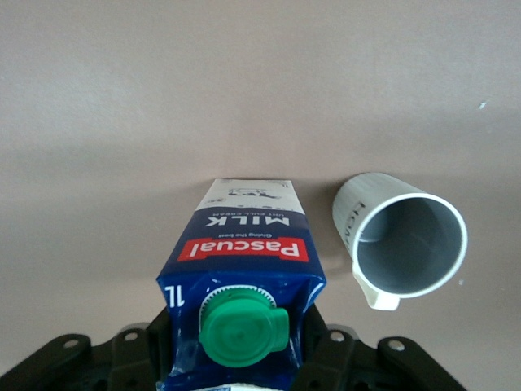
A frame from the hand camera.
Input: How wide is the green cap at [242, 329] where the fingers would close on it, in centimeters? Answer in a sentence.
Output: The green cap at [242, 329] has a width of 3 centimeters.
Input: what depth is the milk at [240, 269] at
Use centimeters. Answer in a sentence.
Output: From the lens, the milk at [240, 269] is about 12 centimeters away.
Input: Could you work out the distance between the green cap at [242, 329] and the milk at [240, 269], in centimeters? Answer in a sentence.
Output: The direct distance between the green cap at [242, 329] and the milk at [240, 269] works out to 2 centimeters.
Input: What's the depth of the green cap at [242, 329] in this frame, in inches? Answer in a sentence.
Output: The range from the camera to the green cap at [242, 329] is 5 inches.
